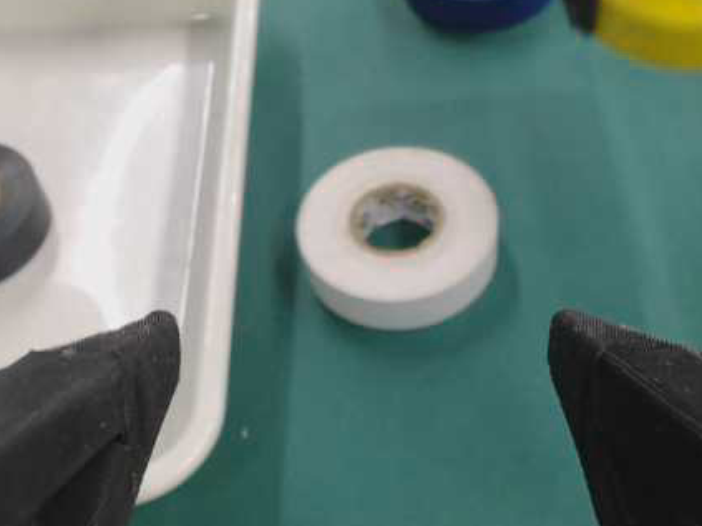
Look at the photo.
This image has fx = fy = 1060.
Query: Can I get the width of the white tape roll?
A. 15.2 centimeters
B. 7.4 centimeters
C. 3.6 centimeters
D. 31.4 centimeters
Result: B
